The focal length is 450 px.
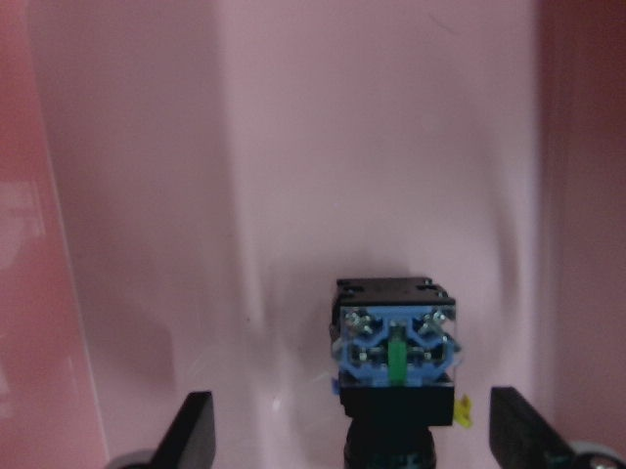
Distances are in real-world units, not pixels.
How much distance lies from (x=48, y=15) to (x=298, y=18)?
0.076 metres

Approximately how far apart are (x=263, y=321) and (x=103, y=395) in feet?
0.213

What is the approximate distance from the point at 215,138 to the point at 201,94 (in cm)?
1.4

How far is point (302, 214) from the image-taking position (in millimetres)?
149

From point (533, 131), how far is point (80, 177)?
0.145 meters

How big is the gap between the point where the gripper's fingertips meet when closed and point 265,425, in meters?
0.032

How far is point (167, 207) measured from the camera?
0.489 feet

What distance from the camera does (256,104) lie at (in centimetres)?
14.2

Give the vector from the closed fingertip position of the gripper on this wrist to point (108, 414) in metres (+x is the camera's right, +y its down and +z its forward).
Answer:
(-0.087, 0.007, 0.004)

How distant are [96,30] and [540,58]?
13.6 cm

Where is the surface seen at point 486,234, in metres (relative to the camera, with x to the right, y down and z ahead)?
(0.057, -0.001, 0.149)

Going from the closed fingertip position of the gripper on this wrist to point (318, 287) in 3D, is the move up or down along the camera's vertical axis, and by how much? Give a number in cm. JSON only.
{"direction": "up", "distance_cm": 4.0}

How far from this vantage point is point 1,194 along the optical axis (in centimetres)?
13.0

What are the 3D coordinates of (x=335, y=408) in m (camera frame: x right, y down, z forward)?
(0.007, 0.062, 0.163)

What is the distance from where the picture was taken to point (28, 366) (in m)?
0.138

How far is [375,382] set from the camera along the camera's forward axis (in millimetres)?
129

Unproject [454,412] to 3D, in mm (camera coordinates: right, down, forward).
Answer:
(40, 51, 130)

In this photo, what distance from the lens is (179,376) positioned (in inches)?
6.34

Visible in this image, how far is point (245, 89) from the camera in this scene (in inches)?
5.56

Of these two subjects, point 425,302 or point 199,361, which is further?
point 199,361

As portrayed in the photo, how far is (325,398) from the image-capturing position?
0.531 ft

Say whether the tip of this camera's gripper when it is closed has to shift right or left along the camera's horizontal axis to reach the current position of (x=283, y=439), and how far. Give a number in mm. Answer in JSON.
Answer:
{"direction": "left", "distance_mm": 24}

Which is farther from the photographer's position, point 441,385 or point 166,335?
point 166,335
